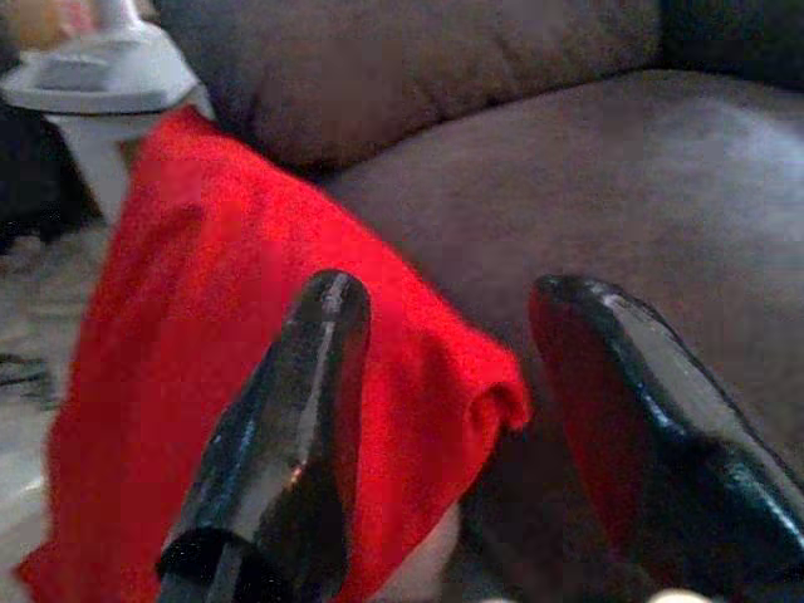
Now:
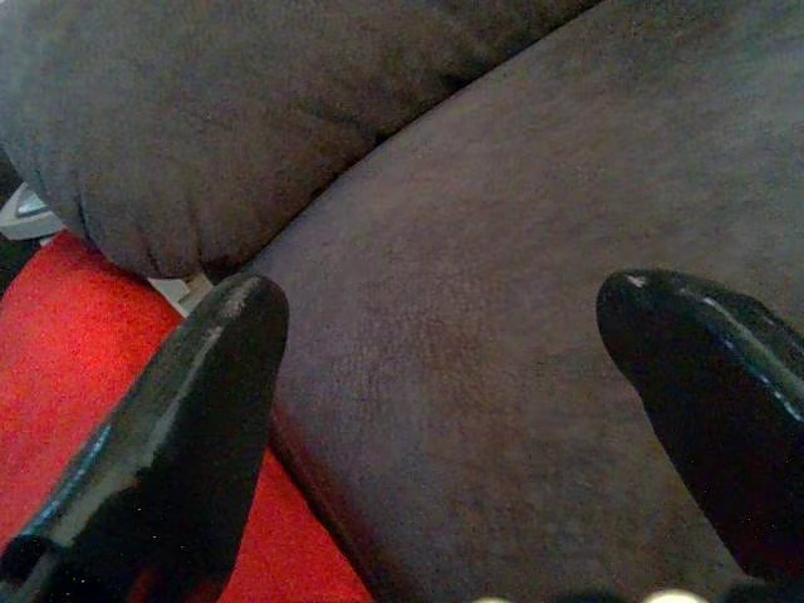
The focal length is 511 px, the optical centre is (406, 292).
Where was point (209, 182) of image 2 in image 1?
[348, 107]
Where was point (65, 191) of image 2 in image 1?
[251, 79]
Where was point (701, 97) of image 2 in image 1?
[639, 149]
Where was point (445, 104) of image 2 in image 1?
[487, 112]
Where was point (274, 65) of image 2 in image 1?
[404, 50]
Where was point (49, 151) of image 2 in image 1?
[249, 49]
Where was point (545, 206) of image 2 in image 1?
[560, 178]
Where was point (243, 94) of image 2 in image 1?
[383, 60]
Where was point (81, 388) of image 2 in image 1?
[295, 198]
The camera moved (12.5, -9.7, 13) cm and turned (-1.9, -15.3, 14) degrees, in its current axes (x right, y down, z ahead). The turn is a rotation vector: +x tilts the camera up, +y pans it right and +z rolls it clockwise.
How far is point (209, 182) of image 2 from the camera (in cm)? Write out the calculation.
In image 1: (348, 107)
Lens distortion: small
Without the rotation = (348, 107) rotated by (1.9, 15.3, -14) degrees = (438, 92)
Disparity in x = 438 - 209 = 229 px
Pixels from centre = 438 - 406 = 32 px
Depth = (focal length * move right - pixels from centre * move ahead) / disparity = (511 * 12.5 - 32 * 13) / 229 = (6387.5 - 416) / 229 = 5971.5 / 229 = 26.1 cm
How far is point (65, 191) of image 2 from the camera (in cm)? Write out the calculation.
In image 1: (251, 79)
Lens distortion: small
Without the rotation = (251, 79) rotated by (1.9, 15.3, -14) degrees = (343, 97)
Disparity in x = 343 - 65 = 278 px
Pixels from centre = 343 - 406 = -63 px
Depth = (focal length * move right - pixels from centre * move ahead) / disparity = (511 * 12.5 - (-63) * 13) / 278 = (6387.5 - (-819)) / 278 = 7206.5 / 278 = 25.9 cm
